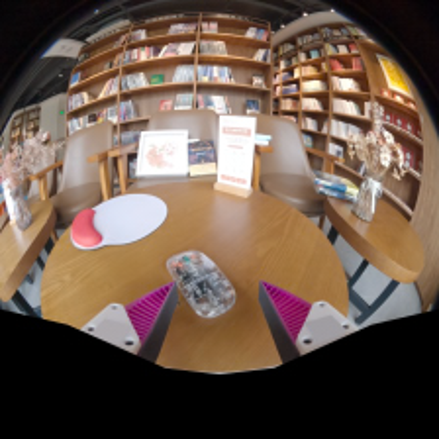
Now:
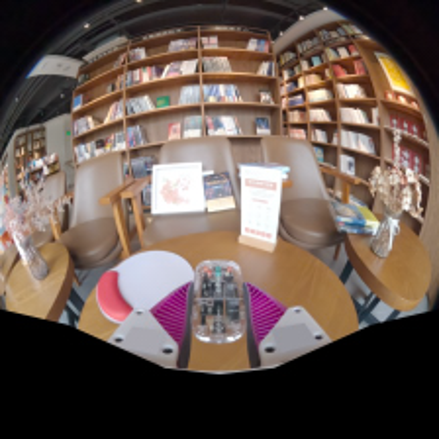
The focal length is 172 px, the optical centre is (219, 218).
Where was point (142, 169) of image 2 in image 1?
[130, 141]
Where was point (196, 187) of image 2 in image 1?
[181, 152]
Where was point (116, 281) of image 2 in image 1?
[92, 217]
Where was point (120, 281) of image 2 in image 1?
[96, 218]
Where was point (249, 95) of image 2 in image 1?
[242, 78]
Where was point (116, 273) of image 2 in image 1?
[93, 211]
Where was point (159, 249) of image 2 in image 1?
[138, 194]
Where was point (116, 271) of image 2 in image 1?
[93, 210]
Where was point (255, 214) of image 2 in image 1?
[231, 160]
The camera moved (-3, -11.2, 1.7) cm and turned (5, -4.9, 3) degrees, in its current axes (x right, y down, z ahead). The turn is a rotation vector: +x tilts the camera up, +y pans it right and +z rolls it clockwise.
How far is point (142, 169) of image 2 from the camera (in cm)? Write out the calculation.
Same point in image 1: (130, 141)
Lens distortion: too large to triangulate
Depth ~ 179.9 cm
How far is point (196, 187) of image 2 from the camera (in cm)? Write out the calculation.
Same point in image 1: (181, 152)
Lens distortion: too large to triangulate
Depth ~ 95.0 cm
